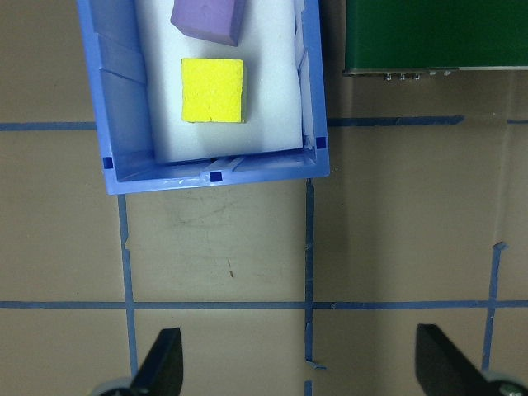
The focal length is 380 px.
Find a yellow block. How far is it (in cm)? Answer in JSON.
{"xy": [213, 91], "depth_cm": 39.4}
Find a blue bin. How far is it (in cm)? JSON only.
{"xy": [123, 124], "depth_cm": 38.2}
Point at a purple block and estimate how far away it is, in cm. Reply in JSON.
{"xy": [206, 18], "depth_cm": 39.1}
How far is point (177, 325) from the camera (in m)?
0.541
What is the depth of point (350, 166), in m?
0.487
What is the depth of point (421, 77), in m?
0.458
